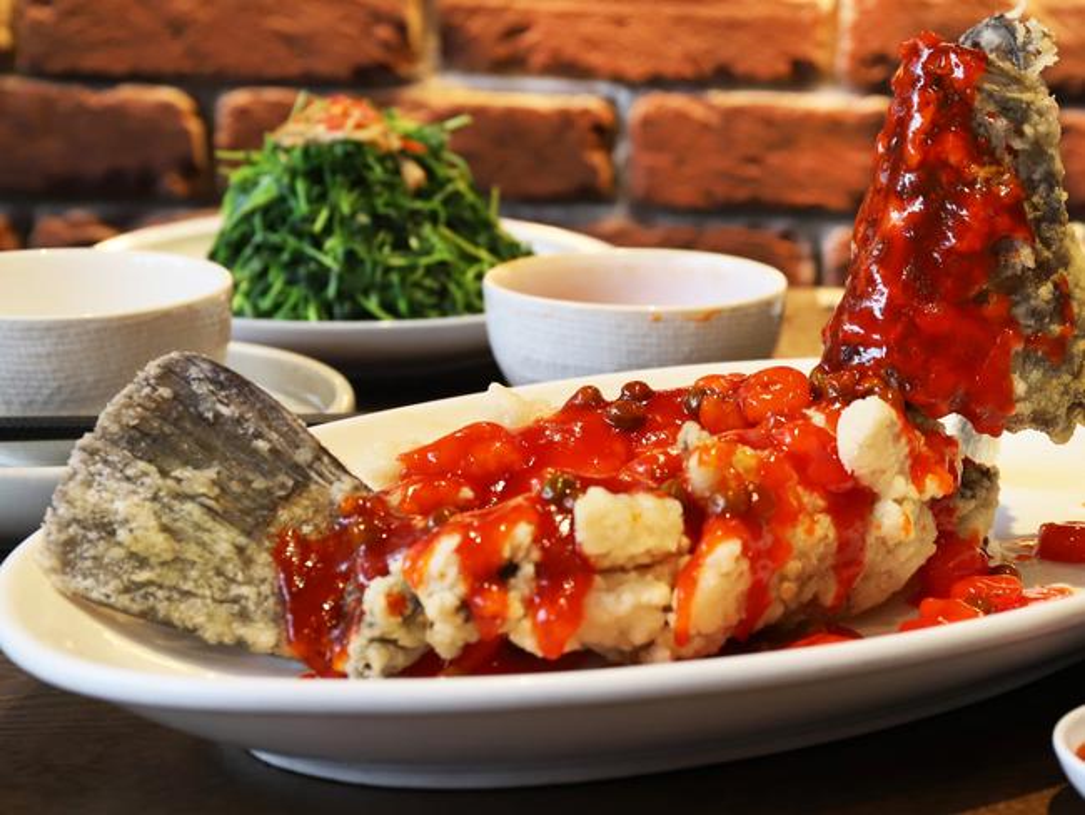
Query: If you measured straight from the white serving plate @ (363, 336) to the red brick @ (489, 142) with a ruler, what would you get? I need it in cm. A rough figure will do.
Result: 43
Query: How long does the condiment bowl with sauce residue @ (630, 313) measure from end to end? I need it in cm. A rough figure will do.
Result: 11
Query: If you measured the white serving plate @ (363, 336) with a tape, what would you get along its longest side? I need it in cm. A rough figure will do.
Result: 20
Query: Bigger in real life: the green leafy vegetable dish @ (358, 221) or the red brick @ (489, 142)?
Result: red brick
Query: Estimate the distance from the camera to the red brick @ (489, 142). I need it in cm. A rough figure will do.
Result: 128
